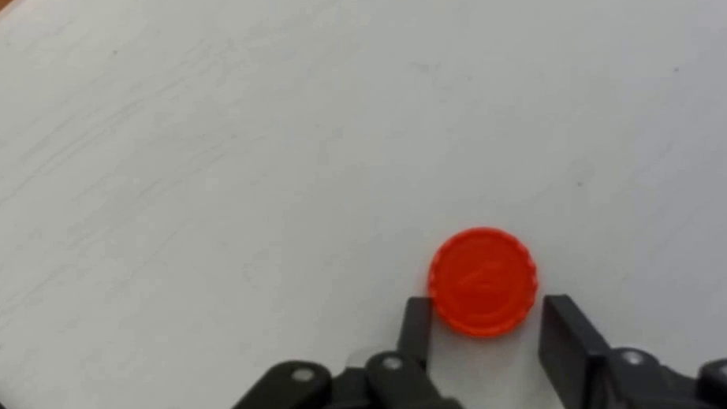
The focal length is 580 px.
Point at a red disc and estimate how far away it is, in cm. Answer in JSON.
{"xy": [482, 274], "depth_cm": 16.6}
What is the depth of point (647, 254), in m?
0.17
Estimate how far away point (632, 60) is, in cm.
17.1
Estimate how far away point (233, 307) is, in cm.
16.7
